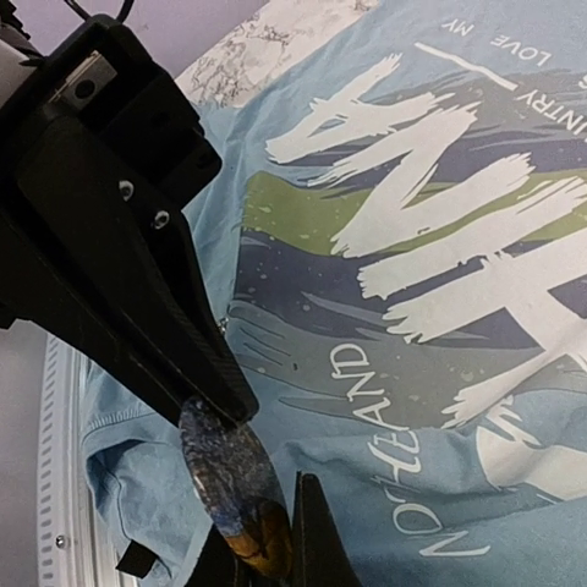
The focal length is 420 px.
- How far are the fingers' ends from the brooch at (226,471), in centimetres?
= 3
